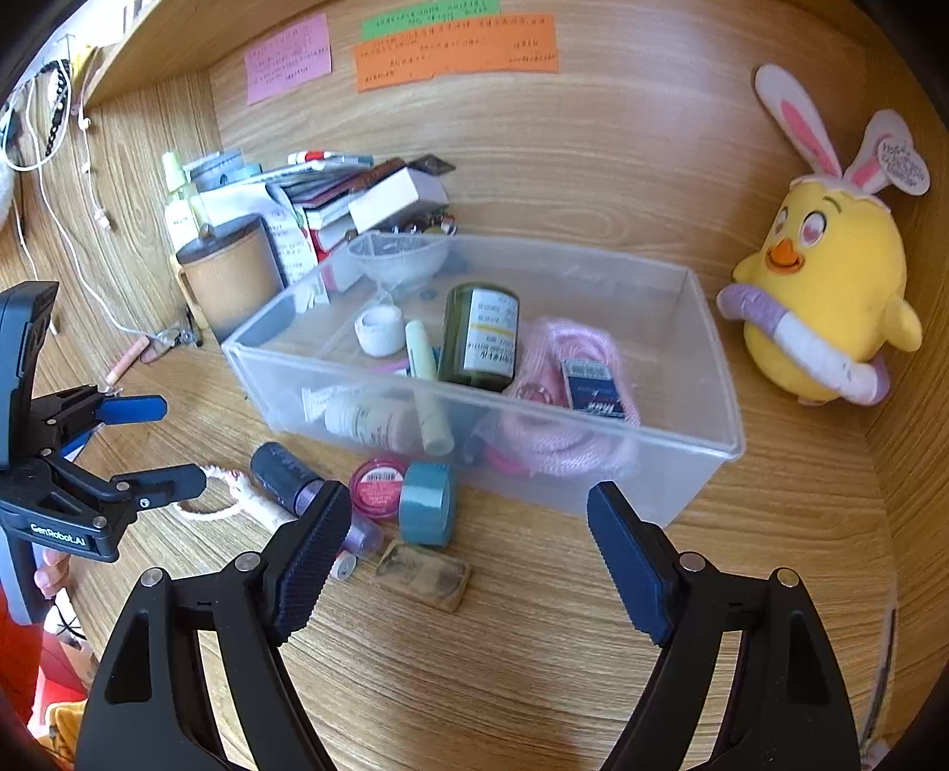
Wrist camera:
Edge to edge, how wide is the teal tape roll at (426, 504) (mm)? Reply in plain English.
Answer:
Side to side, the width of the teal tape roll at (426, 504) is about 24 millimetres.
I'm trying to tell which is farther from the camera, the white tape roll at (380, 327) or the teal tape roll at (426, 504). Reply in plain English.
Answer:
When the white tape roll at (380, 327) and the teal tape roll at (426, 504) are compared by camera distance, the farther is the white tape roll.
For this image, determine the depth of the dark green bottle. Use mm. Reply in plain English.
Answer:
In camera coordinates, the dark green bottle has a depth of 180 millimetres.
